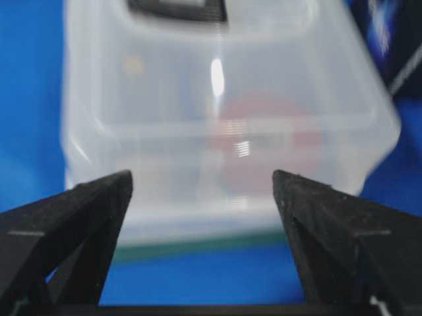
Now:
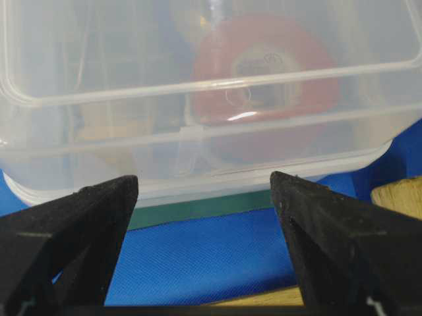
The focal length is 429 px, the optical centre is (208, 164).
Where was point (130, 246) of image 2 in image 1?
[154, 273]
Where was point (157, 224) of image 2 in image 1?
[178, 256]
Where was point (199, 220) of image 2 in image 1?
[214, 254]
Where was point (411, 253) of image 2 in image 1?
on the gripper
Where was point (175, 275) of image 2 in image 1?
[192, 300]
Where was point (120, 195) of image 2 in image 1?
on the gripper
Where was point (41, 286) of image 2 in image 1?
on the gripper
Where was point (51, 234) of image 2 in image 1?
on the gripper
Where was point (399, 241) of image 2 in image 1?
on the gripper
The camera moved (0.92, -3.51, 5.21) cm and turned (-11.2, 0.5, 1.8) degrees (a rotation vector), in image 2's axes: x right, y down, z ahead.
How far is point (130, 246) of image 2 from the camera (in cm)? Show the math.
In image 1: (154, 273)
Lens distortion: small
Corrected for the turn = (154, 273) rotated by (11.2, -0.5, -1.8) degrees = (154, 189)
Shift in y = 189 − 246 = -57 px
Pixels from centre = 189 − 164 = 25 px
Depth = (focal length × move down − pixels from centre × move ahead) ÷ shift = (429 × (-3.51) − 25 × 5.21) ÷ (-57) = (-1505.79 − 130.25) ÷ (-57) = -1636.04 ÷ (-57) = 28.7 cm
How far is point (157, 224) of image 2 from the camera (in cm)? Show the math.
In image 1: (178, 256)
Lens distortion: small
Corrected for the turn = (178, 256) rotated by (11.2, -0.5, -1.8) degrees = (176, 172)
Shift in y = 172 − 224 = -52 px
Pixels from centre = 172 − 164 = 8 px
Depth = (focal length × move down − pixels from centre × move ahead) ÷ shift = (429 × (-3.51) − 8 × 5.21) ÷ (-52) = (-1505.79 − 41.68) ÷ (-52) = -1547.47 ÷ (-52) = 29.8 cm
